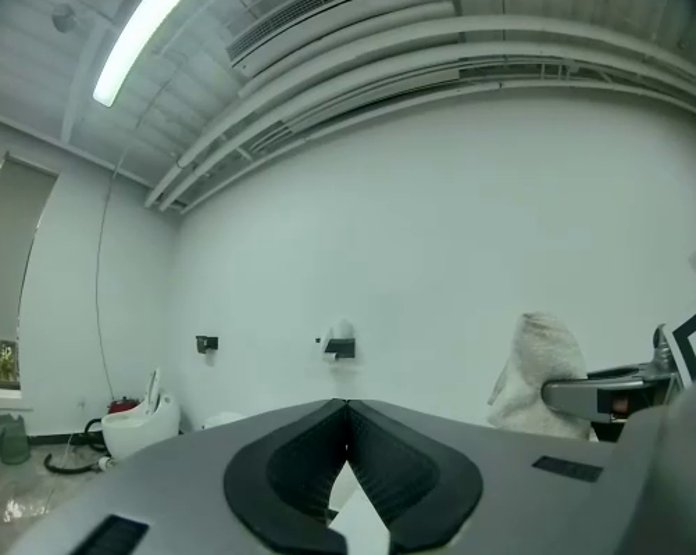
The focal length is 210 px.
Question: Depth estimate for point x=263, y=329, please.
Answer: 1.28 metres

Question: Depth estimate for point x=463, y=210, please.
Answer: 0.95 metres

Question: Depth estimate for point x=260, y=282, please.
Answer: 1.38 metres

Question: Depth estimate for point x=303, y=203, please.
Answer: 1.39 metres

Question: Depth estimate for point x=367, y=355, please.
Answer: 0.98 metres

Question: Depth estimate for point x=191, y=132, please.
Answer: 1.54 metres

